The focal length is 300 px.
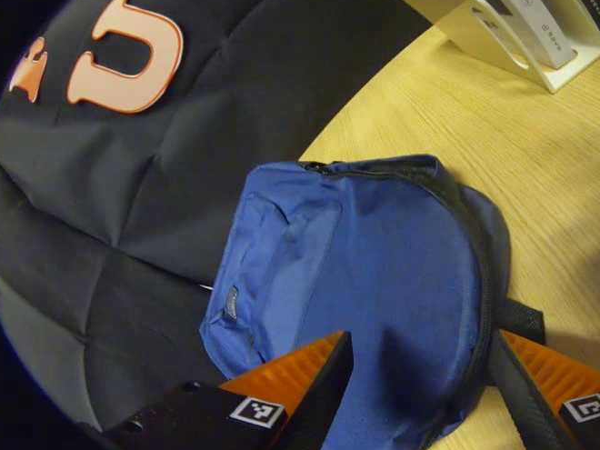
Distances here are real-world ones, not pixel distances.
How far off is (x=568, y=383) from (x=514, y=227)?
0.607 feet

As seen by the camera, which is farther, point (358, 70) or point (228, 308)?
point (358, 70)

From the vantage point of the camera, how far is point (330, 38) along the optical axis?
0.497 m

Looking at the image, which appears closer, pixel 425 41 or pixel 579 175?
pixel 579 175

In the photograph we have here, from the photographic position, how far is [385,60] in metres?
0.539

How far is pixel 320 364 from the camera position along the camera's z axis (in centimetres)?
11.5

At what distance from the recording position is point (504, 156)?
0.232m

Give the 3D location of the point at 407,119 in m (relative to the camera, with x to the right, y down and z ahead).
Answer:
(0.157, -0.188, 0.402)

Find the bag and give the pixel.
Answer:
(365, 295)

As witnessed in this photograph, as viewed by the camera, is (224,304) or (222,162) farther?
(222,162)

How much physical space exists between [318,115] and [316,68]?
134mm

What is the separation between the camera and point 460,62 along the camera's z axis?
13.24 inches

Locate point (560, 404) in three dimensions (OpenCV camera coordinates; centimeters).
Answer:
(7.4, 7.1, 4.8)

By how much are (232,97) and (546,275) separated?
26.70 inches

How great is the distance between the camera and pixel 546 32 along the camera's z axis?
0.508 feet

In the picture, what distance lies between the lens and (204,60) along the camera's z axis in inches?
20.36

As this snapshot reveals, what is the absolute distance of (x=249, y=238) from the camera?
429 millimetres

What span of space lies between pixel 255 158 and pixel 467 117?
0.554m
